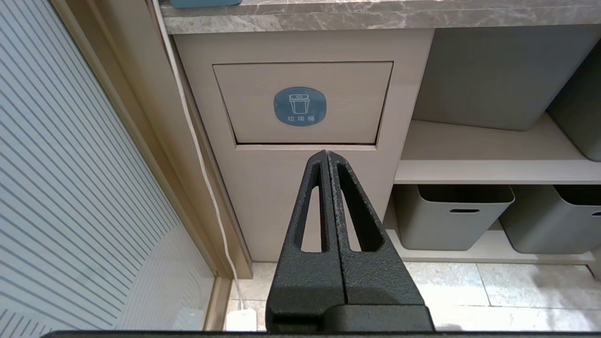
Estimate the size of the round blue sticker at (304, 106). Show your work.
Real size: about 9.8 cm
Edges: (273, 106), (326, 106)
Size in the image = 326 - 273 = 53 px
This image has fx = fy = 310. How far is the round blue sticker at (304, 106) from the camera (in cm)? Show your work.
Distance from the camera = focal length * real size / size in the image = 310 * 9.8 / 53 = 57.3 cm
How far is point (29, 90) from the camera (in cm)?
32.4
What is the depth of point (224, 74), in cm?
51.9
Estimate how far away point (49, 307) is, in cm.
36.5
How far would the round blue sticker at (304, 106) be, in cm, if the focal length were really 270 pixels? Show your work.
Distance from the camera = focal length * real size / size in the image = 270 * 9.8 / 53 = 49.9 cm
